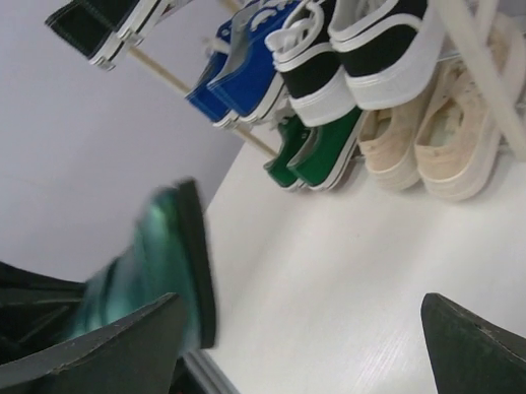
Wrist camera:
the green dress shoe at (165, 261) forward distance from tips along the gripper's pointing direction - 1.6 in
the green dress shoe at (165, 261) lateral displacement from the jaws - 2.7 in to the left
